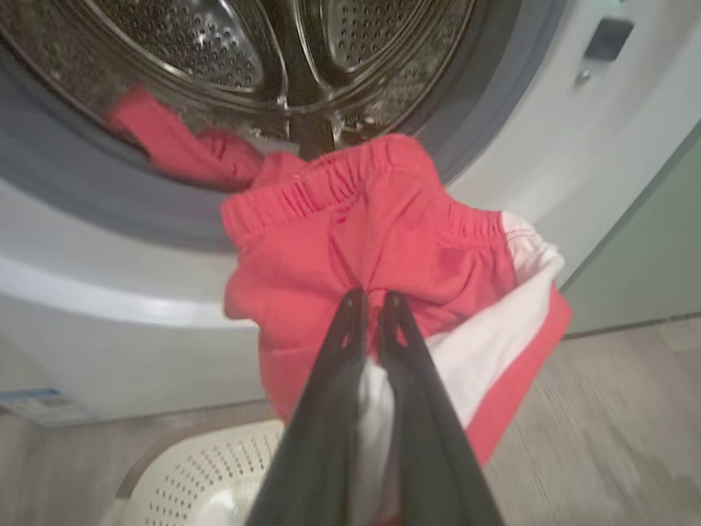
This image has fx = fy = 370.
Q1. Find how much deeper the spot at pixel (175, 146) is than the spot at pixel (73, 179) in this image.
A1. By about 5.3cm.

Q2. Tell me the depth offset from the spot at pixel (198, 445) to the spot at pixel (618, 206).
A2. I'd say -8.8cm.

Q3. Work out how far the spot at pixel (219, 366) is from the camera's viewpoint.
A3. I'd estimate 41.2cm.

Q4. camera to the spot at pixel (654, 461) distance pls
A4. Around 51.6cm.

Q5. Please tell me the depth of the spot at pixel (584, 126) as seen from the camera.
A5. 25.3cm from the camera.

